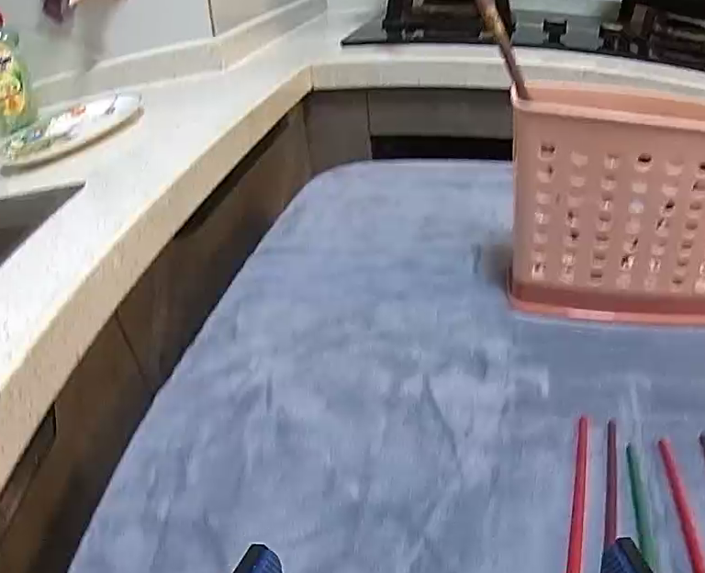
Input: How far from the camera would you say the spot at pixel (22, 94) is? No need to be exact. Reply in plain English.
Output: The spot at pixel (22, 94) sits about 77 cm away.
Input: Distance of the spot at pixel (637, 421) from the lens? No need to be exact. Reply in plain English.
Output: I'd estimate 28 cm.
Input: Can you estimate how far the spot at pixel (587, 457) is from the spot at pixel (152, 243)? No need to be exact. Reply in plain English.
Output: Around 35 cm, point to point.
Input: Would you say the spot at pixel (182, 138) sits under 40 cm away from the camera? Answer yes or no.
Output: no
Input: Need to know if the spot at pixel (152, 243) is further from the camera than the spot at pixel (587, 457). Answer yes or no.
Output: yes
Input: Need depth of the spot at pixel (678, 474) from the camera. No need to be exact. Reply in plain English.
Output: The spot at pixel (678, 474) sits about 25 cm away.
